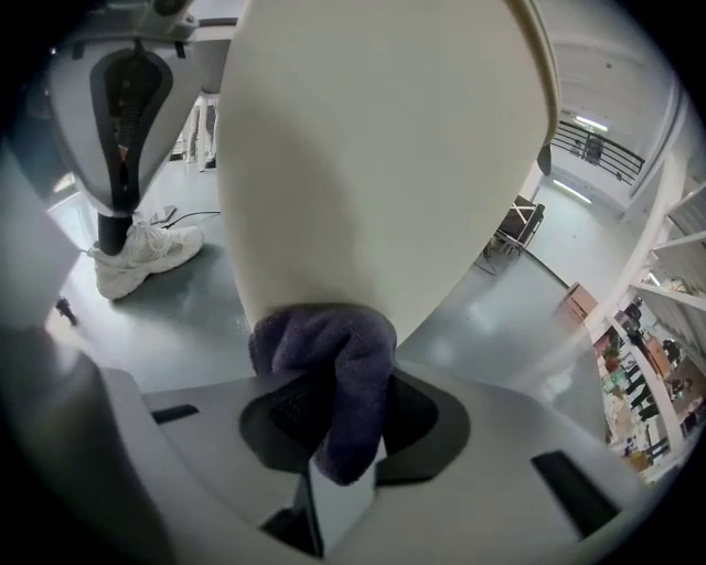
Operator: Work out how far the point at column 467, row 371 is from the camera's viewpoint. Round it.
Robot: 0.29 m.
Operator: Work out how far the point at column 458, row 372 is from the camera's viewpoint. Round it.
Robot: 0.29 m.
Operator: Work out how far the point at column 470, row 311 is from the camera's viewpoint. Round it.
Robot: 0.47 m.
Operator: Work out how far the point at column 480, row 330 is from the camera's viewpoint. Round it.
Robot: 0.41 m.
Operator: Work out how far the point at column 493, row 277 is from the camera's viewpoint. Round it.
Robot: 0.78 m.
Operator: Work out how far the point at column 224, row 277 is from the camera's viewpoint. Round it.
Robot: 0.31 m.
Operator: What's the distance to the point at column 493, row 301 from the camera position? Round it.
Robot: 0.57 m.
